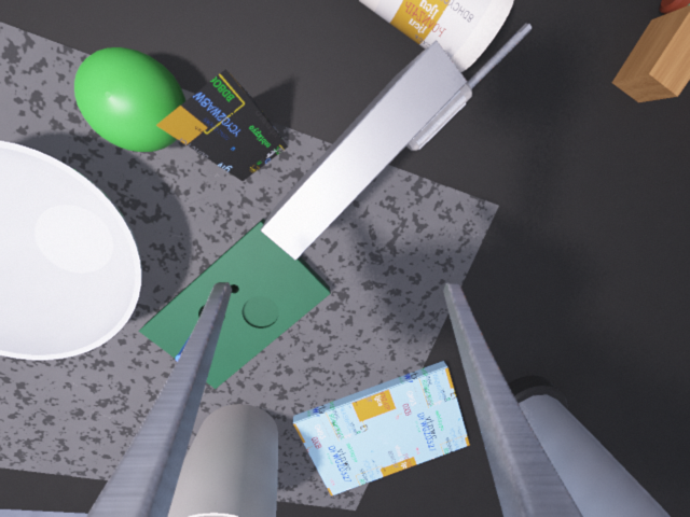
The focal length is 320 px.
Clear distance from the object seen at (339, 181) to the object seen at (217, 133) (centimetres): 2.6 centimeters
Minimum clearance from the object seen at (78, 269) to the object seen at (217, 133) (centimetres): 6.8 centimeters
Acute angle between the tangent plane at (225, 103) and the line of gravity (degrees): 27 deg
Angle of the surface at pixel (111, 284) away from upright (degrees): 43 deg
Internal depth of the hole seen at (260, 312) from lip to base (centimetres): 0.4 centimeters
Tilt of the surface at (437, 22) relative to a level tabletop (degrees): 47 deg
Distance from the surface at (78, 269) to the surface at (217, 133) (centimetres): 19.7 centimeters
